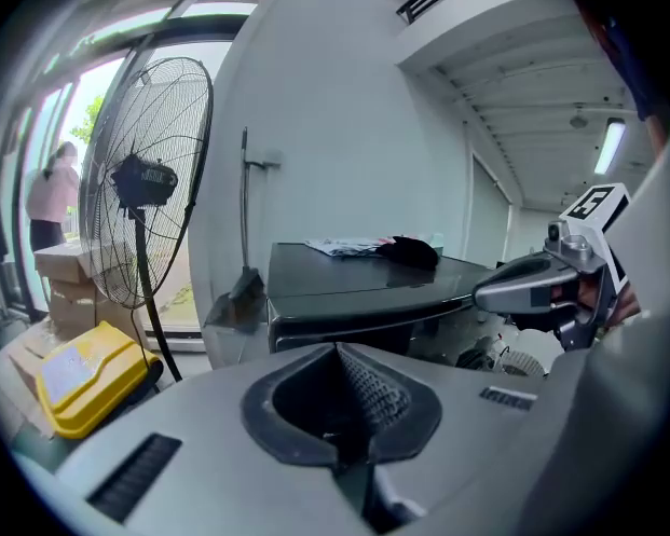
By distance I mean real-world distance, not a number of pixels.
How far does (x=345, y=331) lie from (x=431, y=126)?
191.2cm

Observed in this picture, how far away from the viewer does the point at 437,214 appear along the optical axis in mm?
1340

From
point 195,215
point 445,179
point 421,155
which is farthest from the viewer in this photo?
point 445,179

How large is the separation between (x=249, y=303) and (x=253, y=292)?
0.179 ft

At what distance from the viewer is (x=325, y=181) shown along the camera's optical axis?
2.660 feet

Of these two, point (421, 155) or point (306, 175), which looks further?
point (421, 155)

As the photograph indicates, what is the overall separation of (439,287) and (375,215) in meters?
0.90

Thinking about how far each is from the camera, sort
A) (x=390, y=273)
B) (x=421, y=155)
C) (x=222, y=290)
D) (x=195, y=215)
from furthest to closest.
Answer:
(x=421, y=155)
(x=222, y=290)
(x=195, y=215)
(x=390, y=273)

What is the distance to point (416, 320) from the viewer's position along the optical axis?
14.8 centimetres

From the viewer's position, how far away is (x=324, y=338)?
128mm

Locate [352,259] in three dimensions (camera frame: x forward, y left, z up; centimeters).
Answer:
(34.7, -3.7, 1.8)

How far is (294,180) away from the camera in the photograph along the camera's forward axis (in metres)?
0.74

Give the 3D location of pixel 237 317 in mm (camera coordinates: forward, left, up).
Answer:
(554, 367, -190)

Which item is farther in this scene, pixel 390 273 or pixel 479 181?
pixel 479 181

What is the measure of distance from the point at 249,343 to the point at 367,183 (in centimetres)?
104.6

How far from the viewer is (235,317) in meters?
0.55

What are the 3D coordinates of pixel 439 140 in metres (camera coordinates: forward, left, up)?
(1.190, -1.033, 1.251)

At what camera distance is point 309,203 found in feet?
2.62

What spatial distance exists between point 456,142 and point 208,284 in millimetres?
2634

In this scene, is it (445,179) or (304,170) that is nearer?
(304,170)

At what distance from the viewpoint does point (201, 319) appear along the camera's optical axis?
0.66 metres

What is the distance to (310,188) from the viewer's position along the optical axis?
0.78m

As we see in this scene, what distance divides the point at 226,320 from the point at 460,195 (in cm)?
234.8
